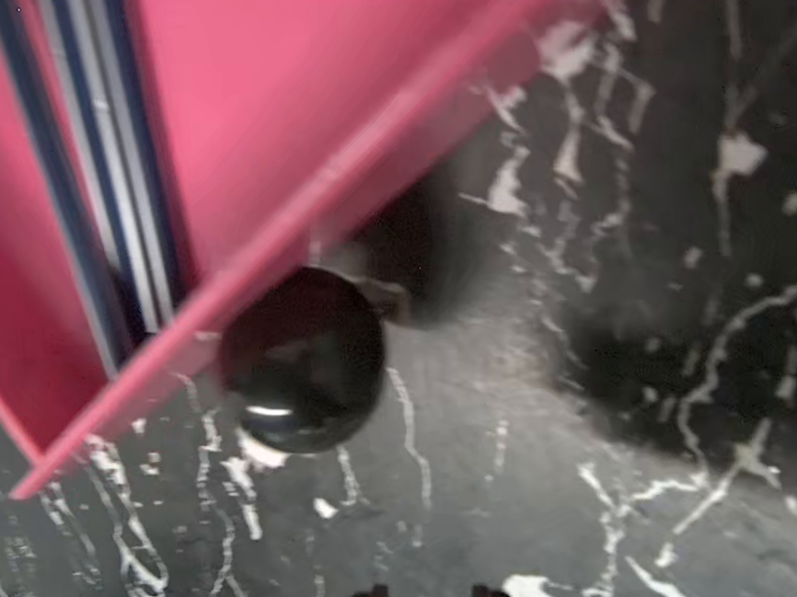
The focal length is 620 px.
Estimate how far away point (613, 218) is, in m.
0.099
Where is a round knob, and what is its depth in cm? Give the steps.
Position in the image: (302, 361)
Edges: (237, 420), (377, 312)
Size in the image = √((377 - 237)² + (420 - 312)²) = 177 px
True size ≈ 2.8 cm
Depth = focal length · true size / size in the image = 620 · 2.8 / 177 = 9.8 cm
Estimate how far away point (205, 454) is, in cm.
18.1
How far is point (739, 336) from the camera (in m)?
0.095
